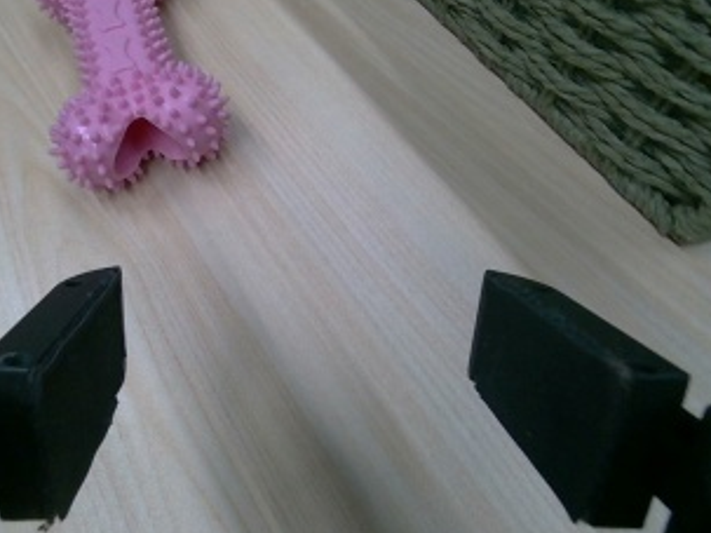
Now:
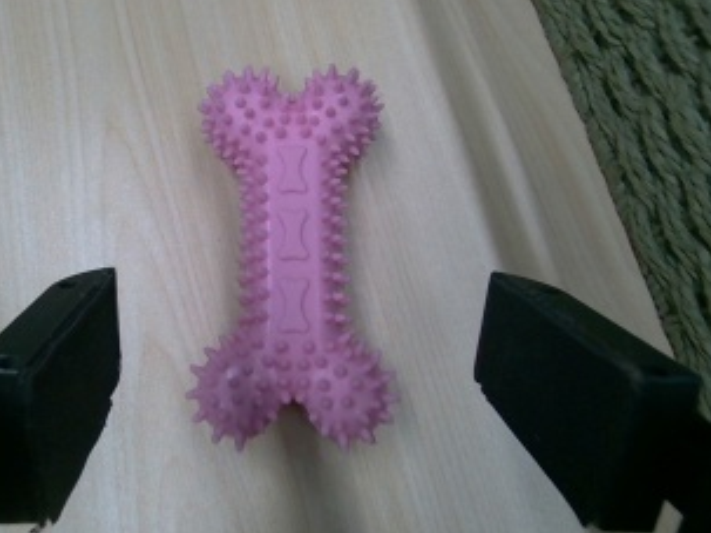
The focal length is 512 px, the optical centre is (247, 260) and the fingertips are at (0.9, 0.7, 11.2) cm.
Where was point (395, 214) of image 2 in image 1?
[212, 23]
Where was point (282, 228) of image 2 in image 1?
[99, 14]
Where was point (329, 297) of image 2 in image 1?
[148, 40]
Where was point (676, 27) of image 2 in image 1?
out of view
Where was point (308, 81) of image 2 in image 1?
out of view
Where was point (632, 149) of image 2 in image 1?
out of view
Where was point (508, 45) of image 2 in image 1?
out of view
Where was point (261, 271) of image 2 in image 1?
[90, 46]
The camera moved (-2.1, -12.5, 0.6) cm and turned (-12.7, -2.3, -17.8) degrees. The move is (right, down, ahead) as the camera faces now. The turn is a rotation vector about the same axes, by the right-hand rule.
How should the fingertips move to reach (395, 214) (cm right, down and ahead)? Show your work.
Match in image 1: (212, 23)
Lens distortion: small
Without the rotation = (212, 23) rotated by (12.7, 2.3, 17.8) degrees = (333, -128)
Shift in y = -128 - 214 = -342 px
Pixels from centre = -128 - 260 = -388 px
Depth = (focal length * move down - pixels from centre * move ahead) / shift = (512 * (-12.5) - (-388) * 0.6) / (-342) = (-6400 - (-232.8)) / (-342) = -6167.2 / (-342) = 18.0 cm
Right of the camera = (x - centre x) * depth / focal length = (395 - 247) * 18.0 / 512 = 5.2 cm
Down from the camera = (y - centre y) * depth / focal length = (214 - 260) * 18.0 / 512 = -1.6 cm
From the fingertips = (right, down, depth) - fingertips = (5.2, -1.6, 18.0) - (0.9, 0.7, 11.2) = (4.3, -2.3, 6.8) cm
Would closing now pinch that exact spot? no
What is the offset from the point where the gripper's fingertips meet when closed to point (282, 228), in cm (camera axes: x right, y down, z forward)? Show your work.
Match in image 1: (99, 14)
Lens distortion: small
Without the rotation = (99, 14) rotated by (12.7, 2.3, 17.8) degrees = (213, -179)
Shift in y = -179 - 228 = -407 px
Pixels from centre = -179 - 260 = -439 px
Depth = (focal length * move down - pixels from centre * move ahead) / shift = (512 * (-12.5) - (-439) * 0.6) / (-407) = (-6400 - (-263.4)) / (-407) = -6136.6 / (-407) = 15.1 cm
Right of the camera = (x - centre x) * depth / focal length = (282 - 247) * 15.1 / 512 = 1.0 cm
Down from the camera = (y - centre y) * depth / focal length = (228 - 260) * 15.1 / 512 = -0.9 cm
From the fingertips = (right, down, depth) - fingertips = (1.0, -0.9, 15.1) - (0.9, 0.7, 11.2) = (0.1, -1.6, 3.9) cm
Would closing now pinch that exact spot? no
